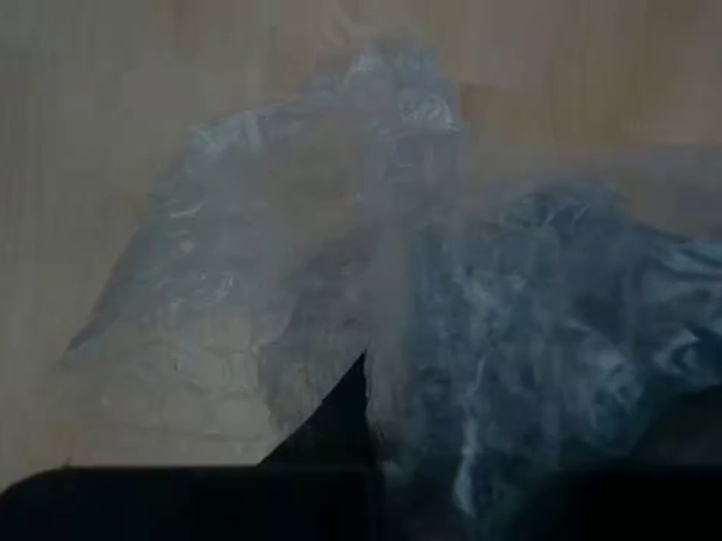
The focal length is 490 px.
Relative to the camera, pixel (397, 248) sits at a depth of 22 centimetres.
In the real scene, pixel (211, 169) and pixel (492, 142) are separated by 13 centimetres, point to point.
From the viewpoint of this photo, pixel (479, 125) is 23 centimetres away.
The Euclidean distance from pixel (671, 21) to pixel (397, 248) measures 18 centimetres.
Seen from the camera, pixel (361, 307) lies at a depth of 22 centimetres.
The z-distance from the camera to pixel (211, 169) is 22 centimetres.
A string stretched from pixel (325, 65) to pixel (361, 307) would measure 11 centimetres.
